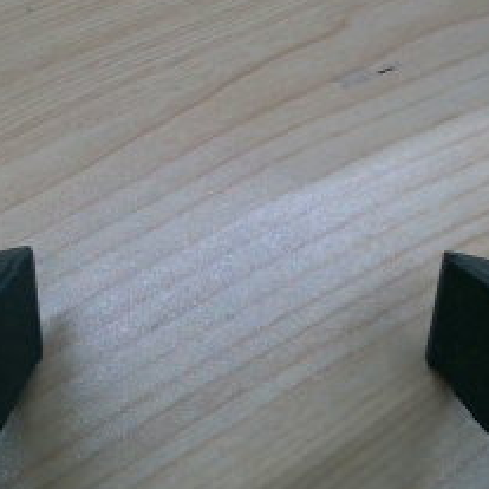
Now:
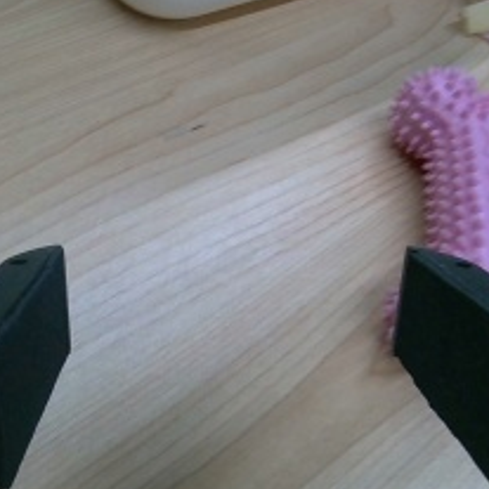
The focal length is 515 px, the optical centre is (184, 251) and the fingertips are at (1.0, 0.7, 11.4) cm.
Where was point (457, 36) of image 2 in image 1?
out of view
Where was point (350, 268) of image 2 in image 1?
out of view
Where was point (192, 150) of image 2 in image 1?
[383, 101]
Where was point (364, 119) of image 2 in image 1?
out of view
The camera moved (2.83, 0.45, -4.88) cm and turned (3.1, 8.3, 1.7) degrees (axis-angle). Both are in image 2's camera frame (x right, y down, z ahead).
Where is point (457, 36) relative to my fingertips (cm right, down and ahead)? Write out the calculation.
Same point in image 1: out of view, so can't triangulate
Estimated depth ≈ 25.1 cm
Right of the camera ≈ 13.4 cm
Down from the camera ≈ -10.6 cm
Offset = (right, down, depth) - fingertips = (13.4, -10.6, 25.1) - (1.0, 0.7, 11.4) = (12.4, -11.3, 13.7) cm
Would the fingertips close on that exact spot? no
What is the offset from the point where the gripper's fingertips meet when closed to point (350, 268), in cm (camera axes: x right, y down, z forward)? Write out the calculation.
Same point in image 1: out of view, so can't triangulate
Estimated depth ≈ 17.1 cm
Right of the camera = (x - centre x) * depth / focal length = (350 - 184) * 17.1 / 515 = 5.5 cm
Down from the camera = (y - centre y) * depth / focal length = (268 - 251) * 17.1 / 515 = 0.6 cm
Offset = (right, down, depth) - fingertips = (5.5, 0.6, 17.1) - (1.0, 0.7, 11.4) = (4.5, -0.1, 5.7) cm
Would the fingertips close on that exact spot? no
